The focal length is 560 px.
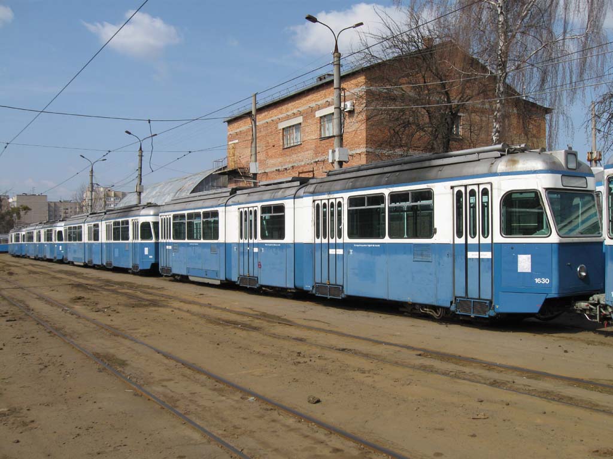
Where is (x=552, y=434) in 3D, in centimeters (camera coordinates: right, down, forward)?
(226, 188, 513)

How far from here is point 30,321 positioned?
12812 mm

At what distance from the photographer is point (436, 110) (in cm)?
2394

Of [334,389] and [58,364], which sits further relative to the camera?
[58,364]

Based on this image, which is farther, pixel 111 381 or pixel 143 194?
pixel 143 194

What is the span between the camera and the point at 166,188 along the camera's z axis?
2379 inches

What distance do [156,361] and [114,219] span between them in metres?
23.2

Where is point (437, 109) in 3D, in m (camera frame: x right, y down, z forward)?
(5.63, -5.14, 23.92)

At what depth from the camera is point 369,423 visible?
5.57 meters

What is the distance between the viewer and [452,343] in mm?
9508

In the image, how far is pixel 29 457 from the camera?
491cm

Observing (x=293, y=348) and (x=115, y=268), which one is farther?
(x=115, y=268)

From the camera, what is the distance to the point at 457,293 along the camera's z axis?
10789 mm

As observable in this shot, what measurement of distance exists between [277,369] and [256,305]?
752 centimetres

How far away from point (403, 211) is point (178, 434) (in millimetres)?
7857

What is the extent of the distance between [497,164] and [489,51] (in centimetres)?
976

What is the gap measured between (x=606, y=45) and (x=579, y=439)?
50.1 feet

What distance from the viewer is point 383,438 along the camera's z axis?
16.9 ft

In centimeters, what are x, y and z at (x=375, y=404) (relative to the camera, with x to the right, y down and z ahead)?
(76, 194, 616)

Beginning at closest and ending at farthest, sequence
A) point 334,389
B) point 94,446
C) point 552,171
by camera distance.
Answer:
1. point 94,446
2. point 334,389
3. point 552,171

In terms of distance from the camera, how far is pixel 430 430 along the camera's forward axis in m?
5.32

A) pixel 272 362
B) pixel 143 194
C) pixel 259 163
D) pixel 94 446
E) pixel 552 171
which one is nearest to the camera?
pixel 94 446

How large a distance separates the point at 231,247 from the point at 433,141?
35.5ft
